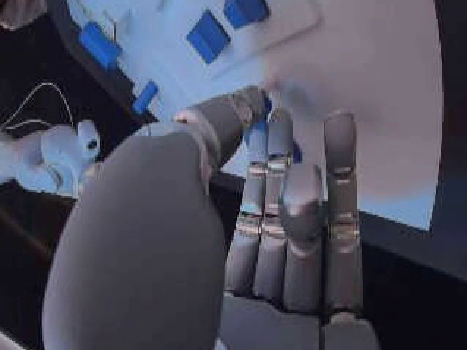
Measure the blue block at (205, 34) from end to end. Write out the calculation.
Real span ≈ 1.9 cm
Edges: (197, 24), (219, 51)
Apparent span = √((219 − 197)² + (51 − 24)²) = 35 px
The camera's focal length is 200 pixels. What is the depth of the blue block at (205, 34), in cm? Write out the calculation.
Distance = focal length × real span / apparent span = 200 × 1.9 / 35 = 10.9 cm
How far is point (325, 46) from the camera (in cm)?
8.1
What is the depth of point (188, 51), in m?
0.154
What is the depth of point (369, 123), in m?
0.094
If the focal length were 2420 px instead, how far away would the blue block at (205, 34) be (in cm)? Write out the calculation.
Distance = focal length × real span / apparent span = 2420 × 1.9 / 35 = 131.4 cm
